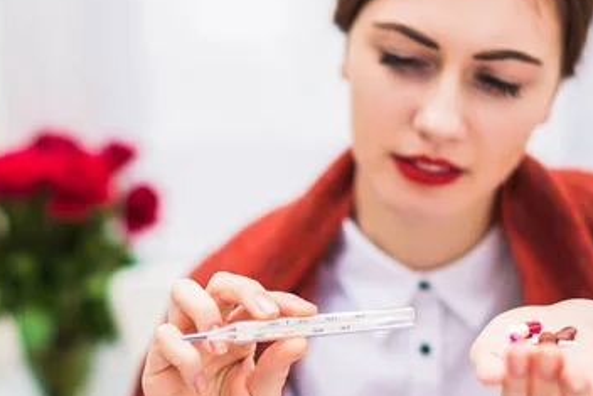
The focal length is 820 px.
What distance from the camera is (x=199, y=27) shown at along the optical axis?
1.03 metres

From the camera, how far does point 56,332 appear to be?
1.08 meters

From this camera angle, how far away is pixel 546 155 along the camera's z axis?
0.66 m

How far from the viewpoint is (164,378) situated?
49cm

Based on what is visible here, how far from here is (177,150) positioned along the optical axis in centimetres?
113

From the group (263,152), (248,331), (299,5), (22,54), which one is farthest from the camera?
(22,54)

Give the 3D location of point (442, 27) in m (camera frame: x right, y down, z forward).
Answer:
(0.09, -0.11, 0.51)

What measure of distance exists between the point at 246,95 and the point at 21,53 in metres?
0.45

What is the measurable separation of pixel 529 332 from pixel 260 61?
596mm

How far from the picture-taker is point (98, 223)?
1074 mm

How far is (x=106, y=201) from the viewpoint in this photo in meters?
1.05

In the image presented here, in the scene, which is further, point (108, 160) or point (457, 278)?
point (108, 160)

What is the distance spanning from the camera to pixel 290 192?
0.89 m

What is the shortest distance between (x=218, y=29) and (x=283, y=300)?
1.98ft

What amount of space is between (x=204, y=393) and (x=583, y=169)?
1.24 feet

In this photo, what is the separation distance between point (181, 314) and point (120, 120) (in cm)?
76

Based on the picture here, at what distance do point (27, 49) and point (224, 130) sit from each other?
0.37m

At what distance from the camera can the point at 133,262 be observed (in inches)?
43.6

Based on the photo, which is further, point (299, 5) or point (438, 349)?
point (299, 5)

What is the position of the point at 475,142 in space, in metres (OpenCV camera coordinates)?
(0.11, -0.04, 0.53)

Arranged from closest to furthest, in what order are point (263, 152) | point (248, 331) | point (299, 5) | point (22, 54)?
1. point (248, 331)
2. point (299, 5)
3. point (263, 152)
4. point (22, 54)

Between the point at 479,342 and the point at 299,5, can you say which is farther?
the point at 299,5

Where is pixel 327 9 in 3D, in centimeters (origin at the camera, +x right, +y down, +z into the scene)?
(3, -16, 69)
